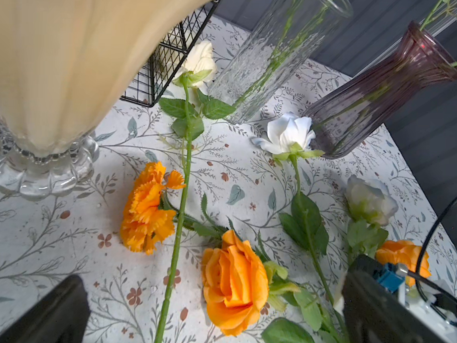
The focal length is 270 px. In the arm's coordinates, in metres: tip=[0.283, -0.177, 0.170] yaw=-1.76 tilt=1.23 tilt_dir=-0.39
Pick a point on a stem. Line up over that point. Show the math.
Stem: at (187, 164)
Spot straight below the gripper: (109, 335)
Error right in the image ~ 0.046 m
Error up in the image ~ 0.148 m
Image right, in the arm's axes = (cos(yaw), sin(yaw)) = (cos(-1.76), sin(-1.76)) = (-0.188, -0.982)
Image up, in the arm's axes = (-sin(yaw), cos(yaw)) = (0.982, -0.188)
Move = error right * image right + error up * image up = 0.046 * (-0.188, -0.982) + 0.148 * (0.982, -0.188) = (0.137, -0.073) m
Target = tip + move = (0.283, -0.177) + (0.137, -0.073) = (0.420, -0.250) m
Length of the move = sqrt(0.137**2 + (-0.073)**2) = 0.155 m
Lined up already (within 0.02 m)? 0.155 >= 0.02, so no
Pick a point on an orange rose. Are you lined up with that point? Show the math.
Orange rose: at (235, 282)
Spot straight below the gripper: (109, 335)
Error right in the image ~ 0.074 m
Error up in the image ~ 0.029 m
Image right, in the arm's axes = (cos(yaw), sin(yaw)) = (cos(-1.76), sin(-1.76)) = (-0.188, -0.982)
Image up, in the arm's axes = (-sin(yaw), cos(yaw)) = (0.982, -0.188)
Move = error right * image right + error up * image up = 0.074 * (-0.188, -0.982) + 0.029 * (0.982, -0.188) = (0.015, -0.078) m
Target = tip + move = (0.283, -0.177) + (0.015, -0.078) = (0.298, -0.255) m
Length of the move = sqrt(0.015**2 + (-0.078)**2) = 0.079 m
Lined up (within 0.02 m)? 0.079 >= 0.02, so no
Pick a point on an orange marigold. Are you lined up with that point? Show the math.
Orange marigold: at (148, 222)
Spot straight below the gripper: (109, 335)
Error right in the image ~ 0.008 m
Error up in the image ~ 0.072 m
Image right, in the arm's axes = (cos(yaw), sin(yaw)) = (cos(-1.76), sin(-1.76)) = (-0.188, -0.982)
Image up, in the arm's axes = (-sin(yaw), cos(yaw)) = (0.982, -0.188)
Move = error right * image right + error up * image up = 0.008 * (-0.188, -0.982) + 0.072 * (0.982, -0.188) = (0.069, -0.021) m
Target = tip + move = (0.283, -0.177) + (0.069, -0.021) = (0.352, -0.198) m
Length of the move = sqrt(0.069**2 + (-0.021)**2) = 0.072 m
Lined up (within 0.02 m)? 0.072 >= 0.02, so no
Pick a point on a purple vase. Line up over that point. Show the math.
Purple vase: at (352, 111)
Spot straight below the gripper: (109, 335)
Error right in the image ~ 0.293 m
Error up in the image ~ 0.283 m
Image right, in the arm's axes = (cos(yaw), sin(yaw)) = (cos(-1.76), sin(-1.76)) = (-0.188, -0.982)
Image up, in the arm's axes = (-sin(yaw), cos(yaw)) = (0.982, -0.188)
Move = error right * image right + error up * image up = 0.293 * (-0.188, -0.982) + 0.283 * (0.982, -0.188) = (0.223, -0.341) m
Target = tip + move = (0.283, -0.177) + (0.223, -0.341) = (0.506, -0.518) m
Length of the move = sqrt(0.223**2 + (-0.341)**2) = 0.407 m
Lined up already (within 0.02 m)? 0.407 >= 0.02, so no
